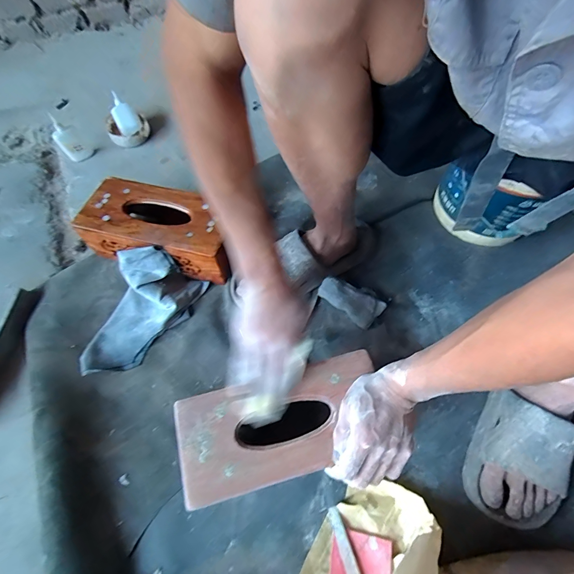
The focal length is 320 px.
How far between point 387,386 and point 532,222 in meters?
0.249

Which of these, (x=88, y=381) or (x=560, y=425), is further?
(x=88, y=381)

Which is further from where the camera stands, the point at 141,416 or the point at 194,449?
the point at 141,416

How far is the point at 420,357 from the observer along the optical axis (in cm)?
34.3

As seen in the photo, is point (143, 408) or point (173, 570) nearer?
point (173, 570)

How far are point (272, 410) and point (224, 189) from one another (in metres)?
0.269

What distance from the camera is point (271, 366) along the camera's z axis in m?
0.399

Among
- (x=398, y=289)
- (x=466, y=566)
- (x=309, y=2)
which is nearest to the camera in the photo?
(x=309, y=2)

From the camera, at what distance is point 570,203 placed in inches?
12.90

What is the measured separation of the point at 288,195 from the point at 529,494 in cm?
58.7

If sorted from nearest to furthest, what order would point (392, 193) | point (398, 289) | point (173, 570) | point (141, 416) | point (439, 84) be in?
point (439, 84) → point (173, 570) → point (141, 416) → point (398, 289) → point (392, 193)

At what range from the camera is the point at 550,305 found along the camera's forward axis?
220 millimetres

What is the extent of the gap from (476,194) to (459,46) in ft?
0.768

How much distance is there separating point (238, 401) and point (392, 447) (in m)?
0.190

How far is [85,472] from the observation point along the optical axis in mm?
450

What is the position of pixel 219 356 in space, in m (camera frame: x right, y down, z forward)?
(-0.110, 0.113, 0.518)

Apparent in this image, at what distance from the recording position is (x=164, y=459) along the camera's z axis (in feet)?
1.529

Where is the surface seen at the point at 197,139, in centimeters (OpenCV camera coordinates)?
(-8.4, -13.9, 30.0)

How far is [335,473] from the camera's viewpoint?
0.379 m

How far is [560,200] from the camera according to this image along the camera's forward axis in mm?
327

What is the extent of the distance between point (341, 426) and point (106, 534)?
0.351 m

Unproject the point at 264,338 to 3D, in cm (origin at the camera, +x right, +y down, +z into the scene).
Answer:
(-2.8, 6.3, 39.5)

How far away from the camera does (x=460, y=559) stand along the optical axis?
39.4cm
